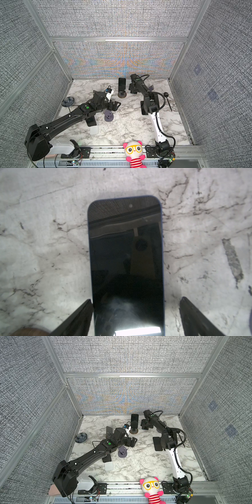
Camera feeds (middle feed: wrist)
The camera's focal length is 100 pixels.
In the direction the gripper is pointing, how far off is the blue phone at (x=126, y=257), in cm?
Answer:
1.8 cm
